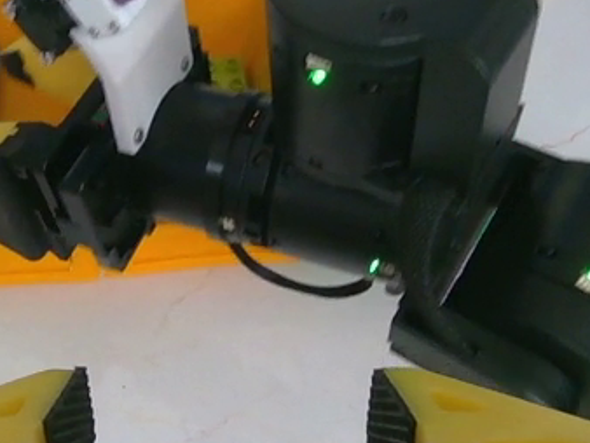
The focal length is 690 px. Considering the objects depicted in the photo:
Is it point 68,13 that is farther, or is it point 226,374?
point 226,374

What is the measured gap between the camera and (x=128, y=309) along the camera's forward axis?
397 millimetres

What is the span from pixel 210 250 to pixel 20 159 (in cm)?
16.7

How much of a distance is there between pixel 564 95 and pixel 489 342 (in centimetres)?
40.7

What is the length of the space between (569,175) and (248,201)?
0.104m

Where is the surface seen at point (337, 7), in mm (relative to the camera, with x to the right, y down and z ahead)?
(11, -54, 172)

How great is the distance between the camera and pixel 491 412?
0.264ft

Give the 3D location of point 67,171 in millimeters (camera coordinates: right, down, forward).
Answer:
(-82, -18, 239)

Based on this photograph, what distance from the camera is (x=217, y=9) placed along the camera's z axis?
1.417ft

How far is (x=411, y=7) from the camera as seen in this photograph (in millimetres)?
171

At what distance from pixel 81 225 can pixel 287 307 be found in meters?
0.202

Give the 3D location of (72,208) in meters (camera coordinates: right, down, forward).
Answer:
(-0.078, -0.004, 0.235)

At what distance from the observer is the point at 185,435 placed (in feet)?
1.250

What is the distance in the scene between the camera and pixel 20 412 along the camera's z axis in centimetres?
7.7

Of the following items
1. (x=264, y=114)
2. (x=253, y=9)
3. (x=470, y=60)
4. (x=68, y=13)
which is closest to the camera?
(x=470, y=60)

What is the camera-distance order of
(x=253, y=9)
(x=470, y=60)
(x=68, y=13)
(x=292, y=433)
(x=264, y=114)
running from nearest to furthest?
(x=470, y=60), (x=68, y=13), (x=264, y=114), (x=292, y=433), (x=253, y=9)

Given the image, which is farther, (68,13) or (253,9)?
(253,9)

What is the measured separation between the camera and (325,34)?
0.167 metres

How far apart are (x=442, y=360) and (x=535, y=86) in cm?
39.5

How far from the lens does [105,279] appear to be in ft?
1.311

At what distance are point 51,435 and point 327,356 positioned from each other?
352mm

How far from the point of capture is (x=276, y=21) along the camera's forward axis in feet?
0.576
